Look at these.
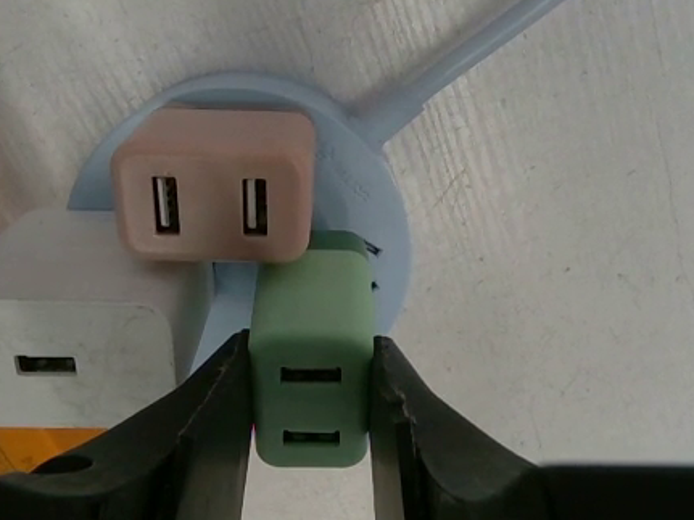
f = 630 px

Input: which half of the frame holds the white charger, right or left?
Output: left
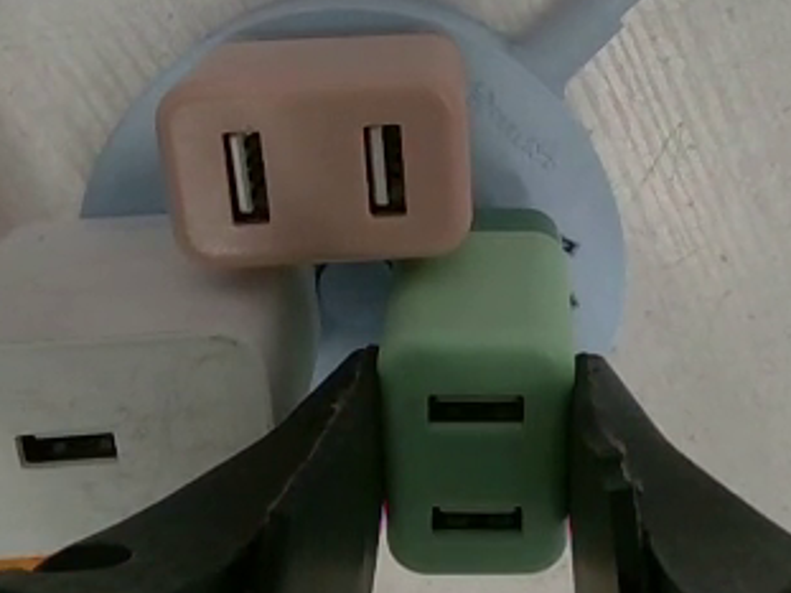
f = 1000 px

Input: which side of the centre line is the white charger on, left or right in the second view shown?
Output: left
